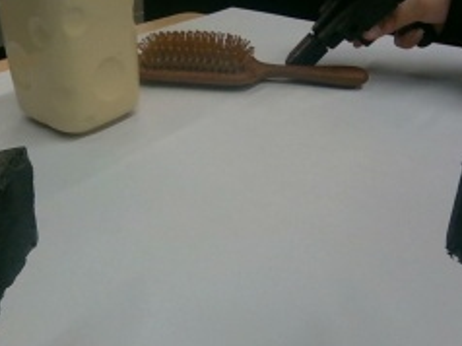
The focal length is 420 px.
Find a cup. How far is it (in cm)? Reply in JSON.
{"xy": [63, 8], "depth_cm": 27.6}
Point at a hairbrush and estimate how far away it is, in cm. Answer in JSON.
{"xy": [195, 57], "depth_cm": 40.1}
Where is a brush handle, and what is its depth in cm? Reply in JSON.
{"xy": [336, 76], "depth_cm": 42.3}
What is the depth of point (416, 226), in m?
0.246
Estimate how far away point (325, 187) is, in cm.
27.7
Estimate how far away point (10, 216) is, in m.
0.083
